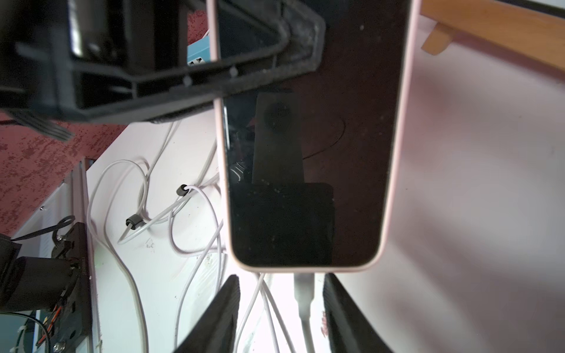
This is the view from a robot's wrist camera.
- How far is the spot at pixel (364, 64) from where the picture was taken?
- ~7.3 centimeters
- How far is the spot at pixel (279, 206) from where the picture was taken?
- ~8.8 centimeters
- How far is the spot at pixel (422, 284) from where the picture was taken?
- ~14.2 centimeters
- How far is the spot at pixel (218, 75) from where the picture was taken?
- ~7.2 centimeters
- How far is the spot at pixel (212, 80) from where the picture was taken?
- ~7.2 centimeters
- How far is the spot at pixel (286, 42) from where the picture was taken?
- ~7.0 centimeters
